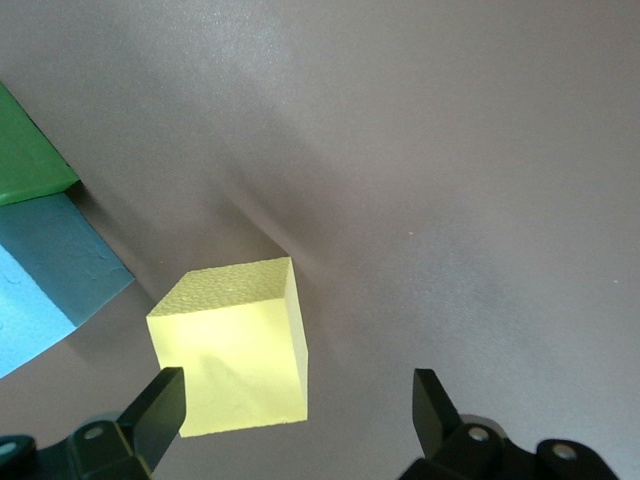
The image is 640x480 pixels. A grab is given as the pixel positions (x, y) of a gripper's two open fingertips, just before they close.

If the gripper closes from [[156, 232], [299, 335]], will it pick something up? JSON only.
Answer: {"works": false, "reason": "finger_hits_object"}

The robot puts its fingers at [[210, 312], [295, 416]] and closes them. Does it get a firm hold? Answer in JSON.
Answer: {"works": false, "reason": "finger_hits_object"}

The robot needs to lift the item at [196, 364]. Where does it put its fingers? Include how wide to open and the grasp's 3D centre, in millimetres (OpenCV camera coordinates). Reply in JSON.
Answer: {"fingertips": [[182, 363], [321, 320]], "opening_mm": 77, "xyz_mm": [-37, 51, 201]}

